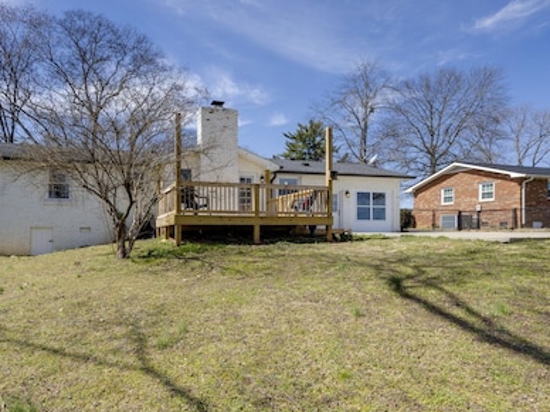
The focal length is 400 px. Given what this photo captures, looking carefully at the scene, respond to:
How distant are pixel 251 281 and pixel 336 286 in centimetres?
139

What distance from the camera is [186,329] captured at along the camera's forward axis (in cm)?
450

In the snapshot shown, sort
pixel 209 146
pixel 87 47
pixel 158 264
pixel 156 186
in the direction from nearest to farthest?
1. pixel 158 264
2. pixel 156 186
3. pixel 209 146
4. pixel 87 47

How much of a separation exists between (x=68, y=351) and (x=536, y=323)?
5016mm

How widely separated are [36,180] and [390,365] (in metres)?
14.3

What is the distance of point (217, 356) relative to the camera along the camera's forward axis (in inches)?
150

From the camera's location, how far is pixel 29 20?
1834 cm

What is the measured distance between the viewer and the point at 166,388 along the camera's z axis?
3.21m

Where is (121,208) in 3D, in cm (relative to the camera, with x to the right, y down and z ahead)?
(-606, 12, 1509)

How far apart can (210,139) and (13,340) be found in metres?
9.92

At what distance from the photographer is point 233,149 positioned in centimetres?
1365

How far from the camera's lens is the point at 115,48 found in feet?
52.0

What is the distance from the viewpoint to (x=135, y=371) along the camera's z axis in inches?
139

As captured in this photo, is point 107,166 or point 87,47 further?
point 87,47

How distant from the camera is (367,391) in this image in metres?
3.22

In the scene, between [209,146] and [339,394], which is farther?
[209,146]

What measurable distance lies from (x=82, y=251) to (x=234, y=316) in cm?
836

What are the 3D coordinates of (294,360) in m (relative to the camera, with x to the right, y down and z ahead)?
(0.16, 1.47, 3.75)

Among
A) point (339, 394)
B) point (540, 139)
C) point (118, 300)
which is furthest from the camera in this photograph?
point (540, 139)

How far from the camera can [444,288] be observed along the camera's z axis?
593 cm

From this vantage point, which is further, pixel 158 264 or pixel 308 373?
pixel 158 264

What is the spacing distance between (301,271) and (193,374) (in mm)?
3909

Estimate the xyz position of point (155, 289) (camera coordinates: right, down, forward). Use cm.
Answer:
(-197, 137, 626)
